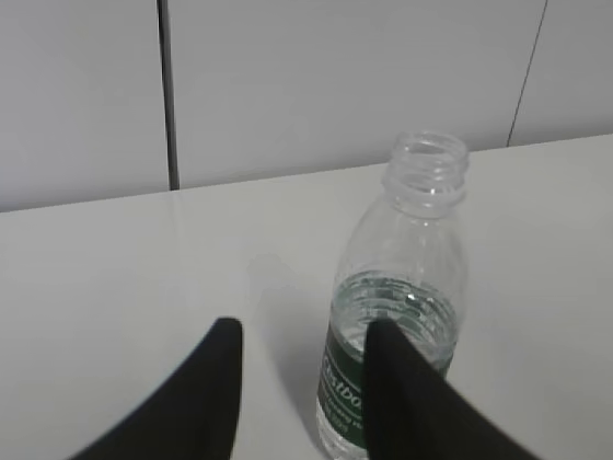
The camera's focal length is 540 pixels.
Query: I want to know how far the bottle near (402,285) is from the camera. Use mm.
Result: 228
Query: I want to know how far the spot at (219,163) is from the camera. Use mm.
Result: 497
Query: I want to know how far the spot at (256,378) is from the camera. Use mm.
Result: 321
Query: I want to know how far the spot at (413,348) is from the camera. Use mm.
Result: 105
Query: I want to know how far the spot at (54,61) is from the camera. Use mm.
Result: 393
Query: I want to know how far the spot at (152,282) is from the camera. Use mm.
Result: 386
